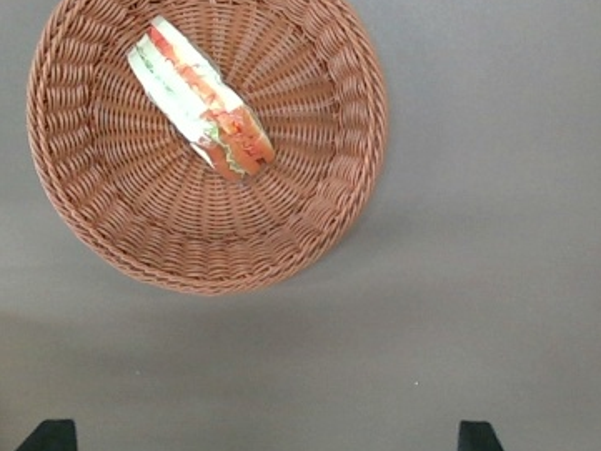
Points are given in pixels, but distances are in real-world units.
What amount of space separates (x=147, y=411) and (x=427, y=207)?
1.122 ft

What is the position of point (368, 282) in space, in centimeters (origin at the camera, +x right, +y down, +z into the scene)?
(6.6, 5.4, 61.6)

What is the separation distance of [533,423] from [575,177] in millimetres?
254

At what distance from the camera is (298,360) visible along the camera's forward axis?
0.64 metres

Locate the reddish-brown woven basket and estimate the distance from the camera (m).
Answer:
(100, 218), 0.564 m

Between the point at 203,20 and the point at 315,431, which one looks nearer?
the point at 203,20

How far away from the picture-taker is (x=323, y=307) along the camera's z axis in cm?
62.2

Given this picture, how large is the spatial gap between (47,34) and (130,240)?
7.12 inches

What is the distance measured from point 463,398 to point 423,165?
24.0cm

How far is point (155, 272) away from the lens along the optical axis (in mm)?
559

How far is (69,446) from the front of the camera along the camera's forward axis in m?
0.15

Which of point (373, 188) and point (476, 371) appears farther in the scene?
point (476, 371)

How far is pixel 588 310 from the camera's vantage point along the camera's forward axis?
620 millimetres

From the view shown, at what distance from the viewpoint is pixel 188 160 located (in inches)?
22.52

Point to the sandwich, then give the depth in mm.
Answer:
(202, 100), 468 mm

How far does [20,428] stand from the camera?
65.3 centimetres

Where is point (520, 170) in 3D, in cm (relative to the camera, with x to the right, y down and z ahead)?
(20.4, -5.1, 59.1)

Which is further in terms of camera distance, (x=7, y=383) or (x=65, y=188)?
(x=7, y=383)

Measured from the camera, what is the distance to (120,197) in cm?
58.6
